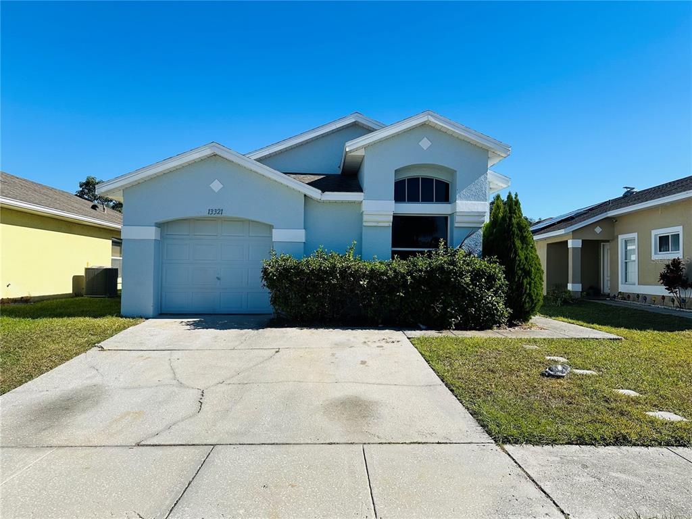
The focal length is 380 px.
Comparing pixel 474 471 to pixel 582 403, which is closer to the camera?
pixel 474 471

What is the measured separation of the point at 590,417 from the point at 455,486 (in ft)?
7.00

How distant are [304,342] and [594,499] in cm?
533

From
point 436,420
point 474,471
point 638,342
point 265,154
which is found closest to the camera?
point 474,471

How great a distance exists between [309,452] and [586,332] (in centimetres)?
765

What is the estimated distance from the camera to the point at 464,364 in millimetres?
6012

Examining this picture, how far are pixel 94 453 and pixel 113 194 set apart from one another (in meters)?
8.76

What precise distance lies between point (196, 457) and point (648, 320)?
38.8 ft

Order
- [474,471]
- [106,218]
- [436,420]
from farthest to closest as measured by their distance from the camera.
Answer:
[106,218]
[436,420]
[474,471]

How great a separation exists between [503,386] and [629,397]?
1.44 meters

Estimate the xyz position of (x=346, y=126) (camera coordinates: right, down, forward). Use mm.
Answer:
(12, -4907, 14016)

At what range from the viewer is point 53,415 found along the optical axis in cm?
430

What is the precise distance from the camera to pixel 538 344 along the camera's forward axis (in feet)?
24.2

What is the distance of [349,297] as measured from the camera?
29.9 ft

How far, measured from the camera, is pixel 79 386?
5180 mm

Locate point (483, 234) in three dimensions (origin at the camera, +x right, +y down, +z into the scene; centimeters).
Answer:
(383, -71, 1057)

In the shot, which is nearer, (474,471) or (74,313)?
(474,471)

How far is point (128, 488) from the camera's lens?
2965mm

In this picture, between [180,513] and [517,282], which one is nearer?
[180,513]

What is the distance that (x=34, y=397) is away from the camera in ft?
15.8

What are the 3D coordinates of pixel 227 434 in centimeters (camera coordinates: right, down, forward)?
(-120, 178, 385)

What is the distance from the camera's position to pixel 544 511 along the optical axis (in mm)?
2707

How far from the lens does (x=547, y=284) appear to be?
17625 millimetres
